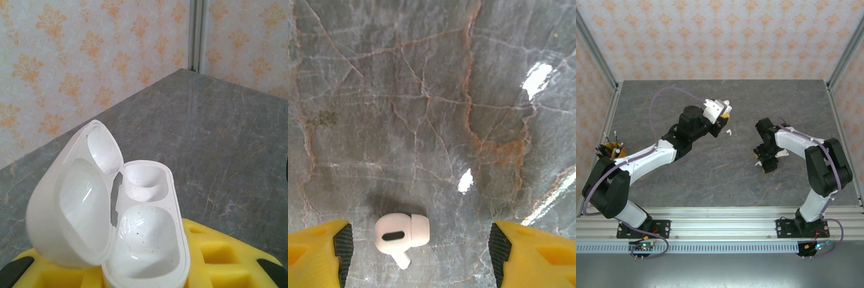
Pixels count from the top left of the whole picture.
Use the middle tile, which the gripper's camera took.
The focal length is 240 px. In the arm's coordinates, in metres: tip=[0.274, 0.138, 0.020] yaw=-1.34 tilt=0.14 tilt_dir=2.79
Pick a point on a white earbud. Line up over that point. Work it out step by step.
White earbud: at (401, 233)
Going straight down, the gripper lands at: (421, 230)
Offset right in the image ≈ -0.006 m
Offset up in the image ≈ 0.004 m
Image right, in the arm's axes = (cos(yaw), sin(yaw)) = (cos(-1.34), sin(-1.34)) = (0.229, -0.973)
Image up, in the arm's axes = (-sin(yaw), cos(yaw)) = (0.973, 0.229)
Move = offset right · image right + offset up · image up = -0.006 · (0.229, -0.973) + 0.004 · (0.973, 0.229) = (0.003, 0.007) m
Goal = tip + move = (0.274, 0.138) + (0.003, 0.007) = (0.277, 0.145) m
Length of the move = √(0.003² + 0.007²) = 0.008 m
Lined up already (within 0.02 m)? 0.008 < 0.02, so yes
